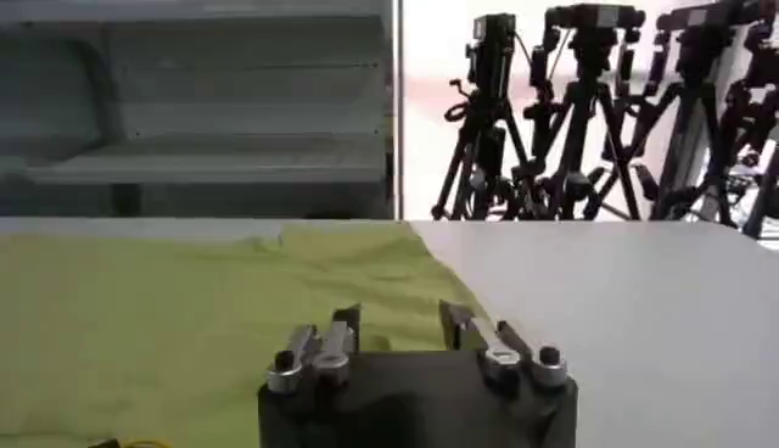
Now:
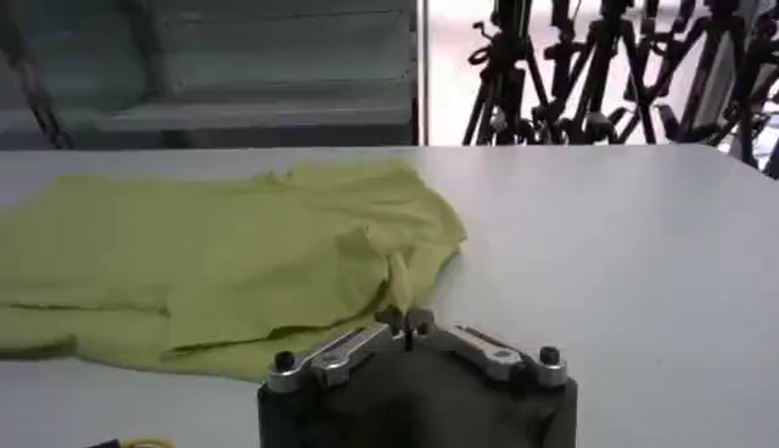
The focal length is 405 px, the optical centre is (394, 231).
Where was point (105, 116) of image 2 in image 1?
[42, 166]
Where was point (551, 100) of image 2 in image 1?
[531, 159]
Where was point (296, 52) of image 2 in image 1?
[264, 104]
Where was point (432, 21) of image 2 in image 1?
[407, 76]
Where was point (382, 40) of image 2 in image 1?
[355, 94]
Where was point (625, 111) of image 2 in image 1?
[603, 171]
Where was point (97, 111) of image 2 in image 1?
[33, 161]
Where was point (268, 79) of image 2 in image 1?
[233, 130]
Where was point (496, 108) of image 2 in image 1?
[474, 167]
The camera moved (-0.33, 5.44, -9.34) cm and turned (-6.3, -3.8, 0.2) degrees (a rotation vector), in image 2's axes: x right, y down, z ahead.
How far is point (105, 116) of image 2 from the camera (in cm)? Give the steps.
Same point in image 1: (42, 166)
Lens distortion: small
With the camera's turn undone = (42, 166) rotated by (6.3, 3.8, -0.2) degrees = (79, 125)
Shift in x = 79 - 105 = -26 px
Pixels from centre = 79 - 394 = -315 px
Depth = (focal length * move right - pixels from centre * move ahead) / shift = (405 * (-0.33) - (-315) * (-9.34)) / (-26) = (-133.65 - 2942.1) / (-26) = -3075.75 / (-26) = 118.3 cm
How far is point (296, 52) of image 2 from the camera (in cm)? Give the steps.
Same point in image 1: (264, 104)
Lens distortion: small
With the camera's turn undone = (264, 104) rotated by (6.3, 3.8, -0.2) degrees = (288, 57)
Shift in x = 288 - 296 = -8 px, too small to triangulate
Depth: about 132.9 cm
